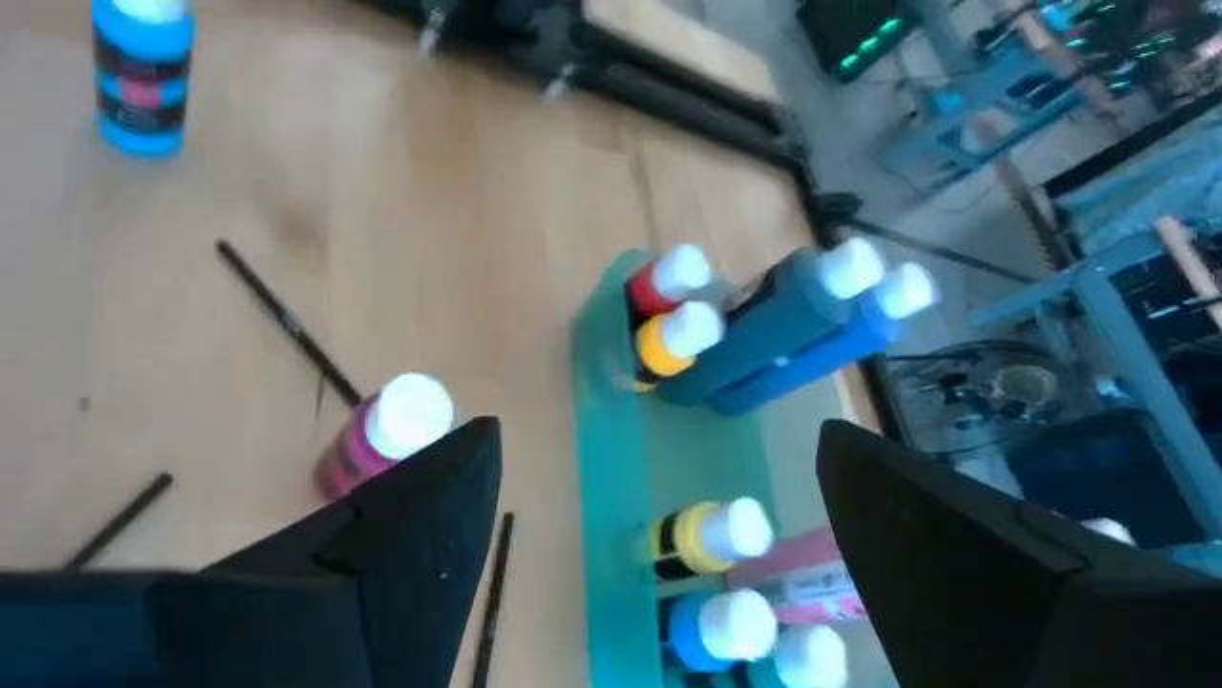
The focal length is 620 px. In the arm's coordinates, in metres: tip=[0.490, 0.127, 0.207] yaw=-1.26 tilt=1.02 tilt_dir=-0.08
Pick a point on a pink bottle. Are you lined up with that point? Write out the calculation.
Pink bottle: at (799, 574)
Spot straight below the gripper: (363, 605)
Offset right in the image ≈ 0.219 m
Offset up in the image ≈ 0.026 m
Image right, in the arm's axes = (cos(yaw), sin(yaw)) = (cos(-1.26), sin(-1.26)) = (0.306, -0.952)
Image up, in the arm's axes = (-sin(yaw), cos(yaw)) = (0.952, 0.306)
Move = offset right × image right + offset up × image up = 0.219 × (0.306, -0.952) + 0.026 × (0.952, 0.306) = (0.092, -0.201) m
Target = tip + move = (0.490, 0.127) + (0.092, -0.201) = (0.582, -0.074) m
Length of the move = √(0.092² + (-0.201)²) = 0.221 m
Lined up (within 0.02 m)? 0.221 ≥ 0.02, so no
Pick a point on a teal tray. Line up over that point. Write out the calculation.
Teal tray: at (669, 457)
Spot straight below the gripper: (363, 605)
Offset right in the image ≈ 0.177 m
Offset up in the image ≈ 0.106 m
Image right, in the arm's axes = (cos(yaw), sin(yaw)) = (cos(-1.26), sin(-1.26)) = (0.306, -0.952)
Image up, in the arm's axes = (-sin(yaw), cos(yaw)) = (0.952, 0.306)
Move = offset right × image right + offset up × image up = 0.177 × (0.306, -0.952) + 0.106 × (0.952, 0.306) = (0.155, -0.136) m
Target = tip + move = (0.490, 0.127) + (0.155, -0.136) = (0.645, -0.009) m
Length of the move = √(0.155² + (-0.136)²) = 0.206 m
Already lined up (within 0.02 m)? 0.206 ≥ 0.02, so no
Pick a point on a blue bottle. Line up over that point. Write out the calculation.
Blue bottle: at (128, 44)
Spot straight below the gripper: (363, 605)
Offset right in the image ≈ -0.150 m
Offset up in the image ≈ 0.190 m
Image right, in the arm's axes = (cos(yaw), sin(yaw)) = (cos(-1.26), sin(-1.26)) = (0.306, -0.952)
Image up, in the arm's axes = (-sin(yaw), cos(yaw)) = (0.952, 0.306)
Move = offset right × image right + offset up × image up = -0.150 × (0.306, -0.952) + 0.190 × (0.952, 0.306) = (0.135, 0.201) m
Target = tip + move = (0.490, 0.127) + (0.135, 0.201) = (0.625, 0.328) m
Length of the move = √(0.135² + 0.201²) = 0.242 m
Already lined up (within 0.02 m)? 0.242 ≥ 0.02, so no
